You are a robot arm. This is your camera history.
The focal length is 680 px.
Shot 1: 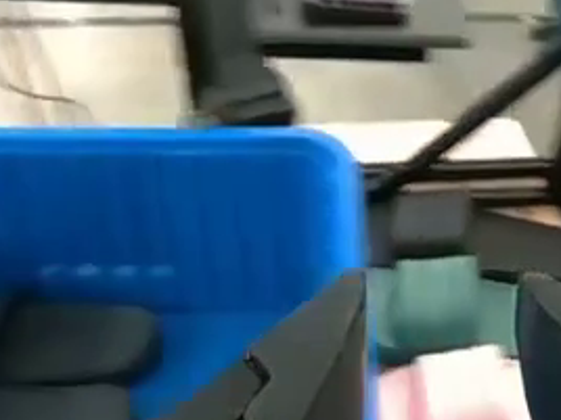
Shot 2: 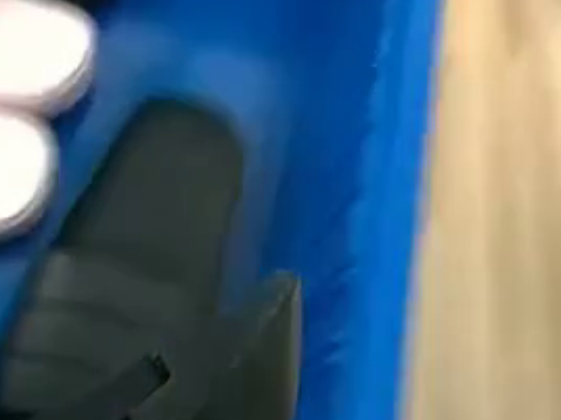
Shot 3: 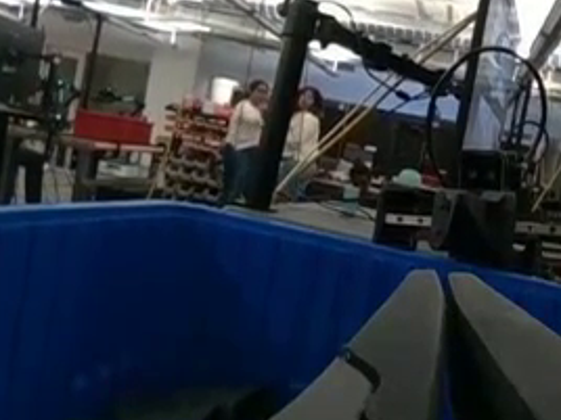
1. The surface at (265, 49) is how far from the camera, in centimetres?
Somewhere near 547.3 cm.
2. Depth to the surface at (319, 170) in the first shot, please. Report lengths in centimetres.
It's roughly 54.1 cm from the lens.
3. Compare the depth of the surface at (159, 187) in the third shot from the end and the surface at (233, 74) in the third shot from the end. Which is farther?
Farther: the surface at (233, 74) in the third shot from the end
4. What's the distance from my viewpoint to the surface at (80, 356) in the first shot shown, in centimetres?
It's roughly 59.6 cm from the lens.
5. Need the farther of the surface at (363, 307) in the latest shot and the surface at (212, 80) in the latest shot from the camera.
The surface at (212, 80) in the latest shot.
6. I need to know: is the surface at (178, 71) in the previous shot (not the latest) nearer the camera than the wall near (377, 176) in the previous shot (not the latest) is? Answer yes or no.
No
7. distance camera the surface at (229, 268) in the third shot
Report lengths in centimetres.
Its depth is about 65.7 cm.
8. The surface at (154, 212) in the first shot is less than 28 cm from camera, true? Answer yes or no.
No
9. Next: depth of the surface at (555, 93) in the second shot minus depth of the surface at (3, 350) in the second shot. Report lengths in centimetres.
The surface at (555, 93) in the second shot is farther by 21.5 cm.
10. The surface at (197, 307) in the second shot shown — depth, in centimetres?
I'd estimate 41.8 cm.
